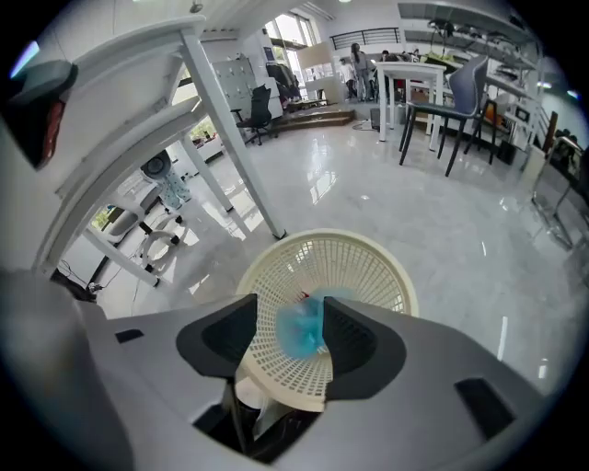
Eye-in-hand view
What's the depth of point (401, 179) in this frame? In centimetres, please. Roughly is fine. 70 centimetres
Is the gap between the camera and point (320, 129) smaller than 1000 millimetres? nope
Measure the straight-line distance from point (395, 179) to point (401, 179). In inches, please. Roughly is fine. 2 inches
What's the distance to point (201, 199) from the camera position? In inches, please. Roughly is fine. 53 inches
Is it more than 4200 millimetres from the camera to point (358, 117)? nope
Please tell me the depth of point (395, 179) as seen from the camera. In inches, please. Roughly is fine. 28 inches
